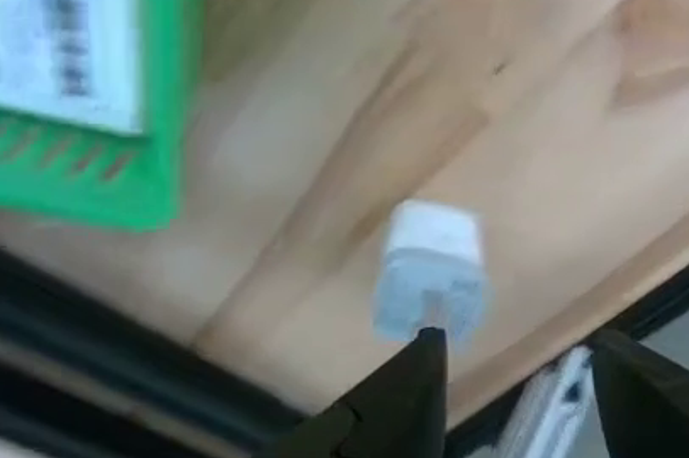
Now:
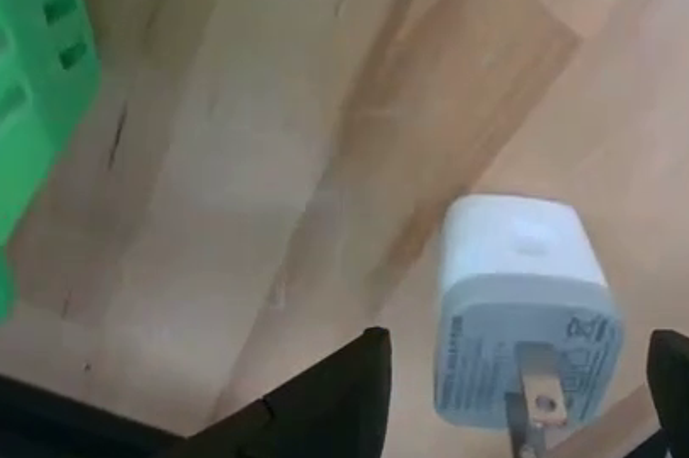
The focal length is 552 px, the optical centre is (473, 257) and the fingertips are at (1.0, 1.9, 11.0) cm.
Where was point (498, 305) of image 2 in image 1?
[419, 265]
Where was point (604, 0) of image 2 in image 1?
[507, 100]
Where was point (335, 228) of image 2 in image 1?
[319, 207]
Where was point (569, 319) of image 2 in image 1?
[454, 279]
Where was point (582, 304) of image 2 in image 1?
[467, 274]
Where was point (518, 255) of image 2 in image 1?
[434, 240]
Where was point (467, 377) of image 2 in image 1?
[395, 306]
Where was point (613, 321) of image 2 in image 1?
[480, 285]
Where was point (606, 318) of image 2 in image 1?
[477, 282]
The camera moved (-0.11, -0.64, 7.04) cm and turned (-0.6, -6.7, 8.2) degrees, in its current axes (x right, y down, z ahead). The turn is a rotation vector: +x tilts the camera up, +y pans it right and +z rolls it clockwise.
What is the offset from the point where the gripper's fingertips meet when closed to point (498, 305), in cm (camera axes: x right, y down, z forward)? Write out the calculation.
In image 1: (419, 265)
Lens distortion: small
With the camera's turn undone = (419, 265) rotated by (0.6, 6.7, -8.2) degrees = (485, 262)
Shift in y = 262 - 305 = -43 px
Pixels from centre = 262 - 257 = 5 px
Depth = (focal length × move down - pixels from centre × move ahead) / shift = (552 × (-0.64) - 5 × 7.04) / (-43) = (-353.28 - 35.2) / (-43) = -388.48 / (-43) = 9.0 cm
Right of the camera = (x - centre x) × depth / focal length = (498 - 473) × 9.0 / 552 = 0.4 cm
Down from the camera = (y - centre y) × depth / focal length = (305 - 257) × 9.0 / 552 = 0.8 cm
Offset = (right, down, depth) - fingertips = (0.4, 0.8, 9.0) - (1.0, 1.9, 11.0) = (-0.6, -1.1, -2.0) cm
If I closed now, would that point be between the fingertips? maybe
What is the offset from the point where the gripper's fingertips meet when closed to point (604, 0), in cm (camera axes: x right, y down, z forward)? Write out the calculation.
In image 1: (507, 100)
Lens distortion: small
With the camera's turn undone = (507, 100) rotated by (0.6, 6.7, -8.2) degrees = (549, 84)
Shift in y = 84 - 0 = 84 px
Pixels from centre = 84 - 257 = -173 px
Depth = (focal length × move down - pixels from centre × move ahead) / shift = (552 × (-0.64) - (-173) × 7.04) / 84 = (-353.28 - (-1217.92)) / 84 = 864.64 / 84 = 10.3 cm
Right of the camera = (x - centre x) × depth / focal length = (604 - 473) × 10.3 / 552 = 2.4 cm
Down from the camera = (y - centre y) × depth / focal length = (0 - 257) × 10.3 / 552 = -4.8 cm
Offset = (right, down, depth) - fingertips = (2.4, -4.8, 10.3) - (1.0, 1.9, 11.0) = (1.4, -6.7, -0.7) cm
If I closed now, would that point be between the fingertips? no
